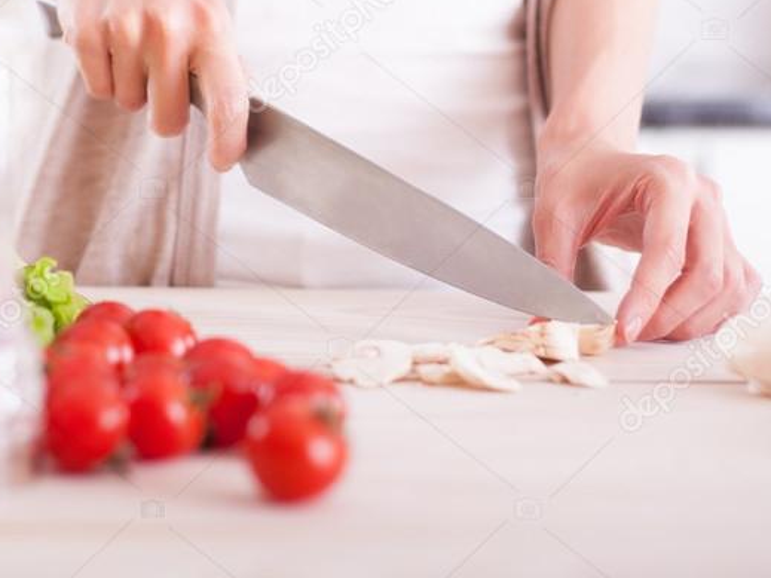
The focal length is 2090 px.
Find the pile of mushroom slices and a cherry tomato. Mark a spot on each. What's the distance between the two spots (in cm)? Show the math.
Pile of mushroom slices: pixel (482, 360), depth ≈ 94.8 cm
Cherry tomato: pixel (296, 449), depth ≈ 76.6 cm
Offset across the image ≈ 8.8 cm
Depth offset = 94.8 - 76.6 = 18.2 cm
Total distance = √(offset across the image² + depth offset²) = √(8.8² + 18.2²) = 20.2 cm
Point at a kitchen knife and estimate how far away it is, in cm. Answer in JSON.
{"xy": [388, 213], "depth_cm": 102.6}
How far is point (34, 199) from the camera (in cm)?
129.0
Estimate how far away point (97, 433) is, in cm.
78.4
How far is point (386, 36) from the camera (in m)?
1.285
